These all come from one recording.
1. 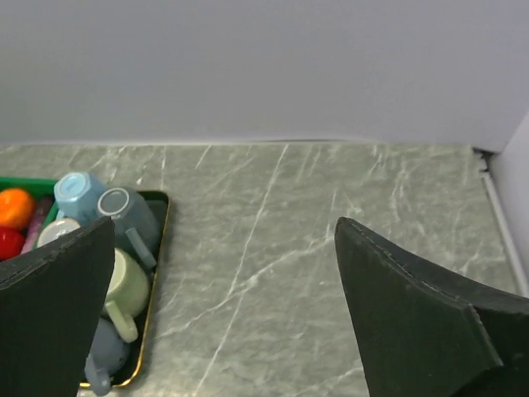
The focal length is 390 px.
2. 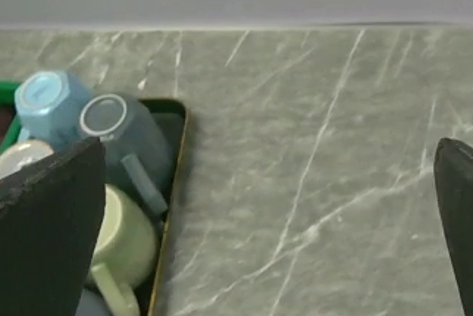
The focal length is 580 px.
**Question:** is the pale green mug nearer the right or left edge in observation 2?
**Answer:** left

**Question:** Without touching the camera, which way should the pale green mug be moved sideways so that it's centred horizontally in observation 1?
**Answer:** right

